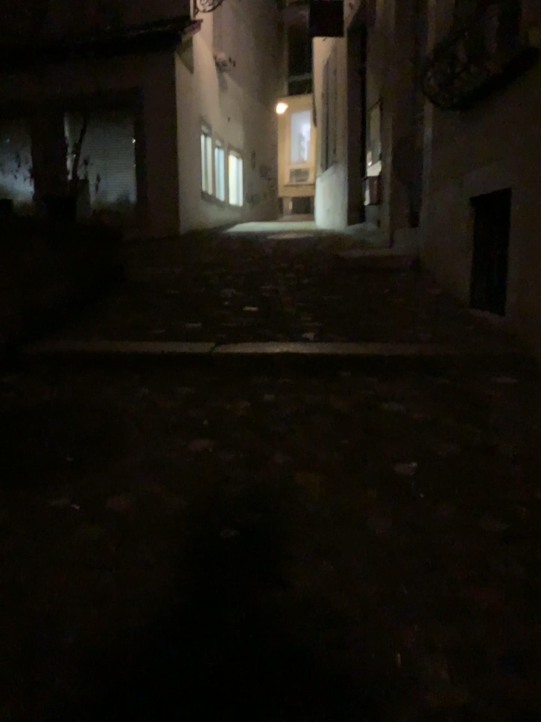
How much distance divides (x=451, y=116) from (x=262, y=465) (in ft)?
10.8

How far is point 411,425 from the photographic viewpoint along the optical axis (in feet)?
8.50

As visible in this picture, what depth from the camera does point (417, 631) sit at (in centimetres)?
158

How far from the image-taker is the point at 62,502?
81.7 inches

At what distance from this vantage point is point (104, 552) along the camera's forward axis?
6.05 ft

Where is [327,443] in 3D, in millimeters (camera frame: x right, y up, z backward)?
(235, -366, -2471)

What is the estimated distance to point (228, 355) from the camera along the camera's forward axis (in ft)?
10.7

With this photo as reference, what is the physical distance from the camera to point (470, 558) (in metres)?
1.83

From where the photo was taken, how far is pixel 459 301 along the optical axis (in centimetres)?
428

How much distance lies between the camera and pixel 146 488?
2162mm

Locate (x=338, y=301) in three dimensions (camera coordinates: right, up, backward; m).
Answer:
(0.49, 0.36, -4.29)

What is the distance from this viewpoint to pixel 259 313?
4012mm

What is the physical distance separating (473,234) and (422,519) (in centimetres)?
268

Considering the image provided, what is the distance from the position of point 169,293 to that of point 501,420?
106 inches

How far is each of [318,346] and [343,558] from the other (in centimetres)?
167

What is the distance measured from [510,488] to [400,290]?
2.62m

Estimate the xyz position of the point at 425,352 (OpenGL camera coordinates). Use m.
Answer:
(0.84, 0.00, -3.26)
